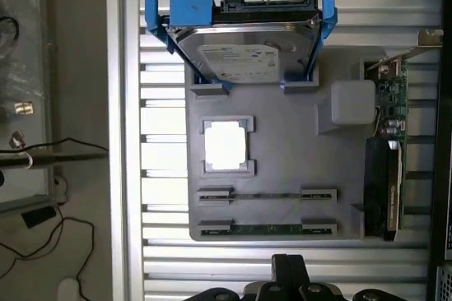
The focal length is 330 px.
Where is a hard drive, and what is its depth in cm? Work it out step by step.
Pixel: (236, 41)
Edges: (161, 40), (324, 39)
Span in the image = sqrt((324 - 161)^2 + (40 - 39)^2) = 163 px
Actual span: about 11.2 cm
Distance from the camera = focal length * actual span / span in the image = 330 * 11.2 / 163 = 22.7 cm
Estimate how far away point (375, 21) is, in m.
0.349
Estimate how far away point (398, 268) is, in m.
0.363
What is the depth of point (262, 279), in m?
0.370
